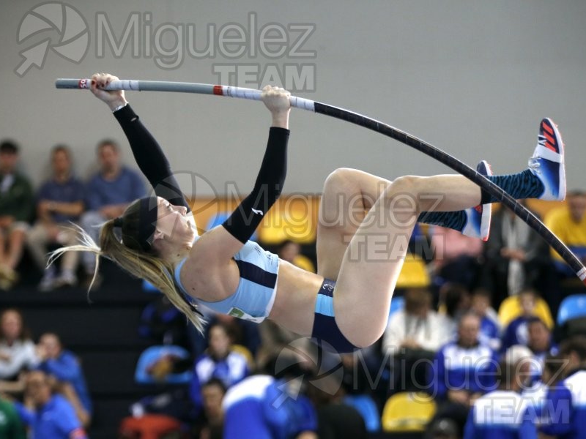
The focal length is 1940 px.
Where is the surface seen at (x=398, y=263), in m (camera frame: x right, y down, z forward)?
(0.43, 0.18, 7.95)

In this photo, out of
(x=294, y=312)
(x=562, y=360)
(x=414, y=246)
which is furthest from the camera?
(x=414, y=246)

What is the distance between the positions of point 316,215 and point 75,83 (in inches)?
490

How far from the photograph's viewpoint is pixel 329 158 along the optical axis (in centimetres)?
2053

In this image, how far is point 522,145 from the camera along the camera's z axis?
2009 cm

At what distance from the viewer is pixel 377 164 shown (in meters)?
19.9

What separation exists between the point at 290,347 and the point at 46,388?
207 centimetres

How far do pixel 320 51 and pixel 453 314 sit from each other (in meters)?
4.74

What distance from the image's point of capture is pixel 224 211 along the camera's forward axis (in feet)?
69.1

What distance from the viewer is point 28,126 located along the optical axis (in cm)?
2156

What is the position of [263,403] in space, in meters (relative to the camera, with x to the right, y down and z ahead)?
(-0.21, 1.30, 13.70)

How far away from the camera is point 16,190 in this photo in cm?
2056

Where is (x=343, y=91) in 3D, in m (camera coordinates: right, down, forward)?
(0.53, -1.36, 20.40)

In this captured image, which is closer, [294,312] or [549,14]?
[294,312]

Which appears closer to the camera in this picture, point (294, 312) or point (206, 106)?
point (294, 312)

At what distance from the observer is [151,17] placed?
20.4 m

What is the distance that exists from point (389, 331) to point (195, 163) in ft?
17.0

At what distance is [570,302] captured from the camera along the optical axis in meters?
17.9

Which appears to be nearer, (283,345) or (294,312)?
(294,312)

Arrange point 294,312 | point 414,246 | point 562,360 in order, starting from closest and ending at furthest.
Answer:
point 294,312
point 562,360
point 414,246

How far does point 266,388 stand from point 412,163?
249 inches

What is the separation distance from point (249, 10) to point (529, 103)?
123 inches

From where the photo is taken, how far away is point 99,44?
20.7 metres
